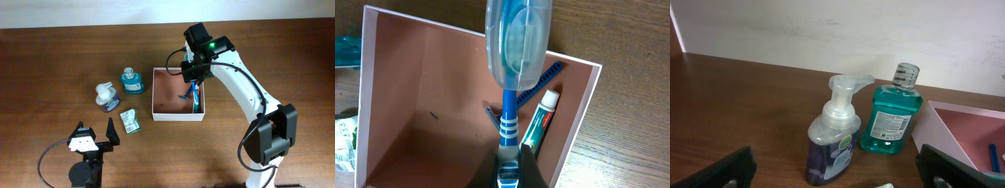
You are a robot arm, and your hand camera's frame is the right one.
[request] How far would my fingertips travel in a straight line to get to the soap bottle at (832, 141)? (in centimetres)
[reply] 11
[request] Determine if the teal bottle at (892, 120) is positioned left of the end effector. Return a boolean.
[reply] False
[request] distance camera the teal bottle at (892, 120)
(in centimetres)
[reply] 28
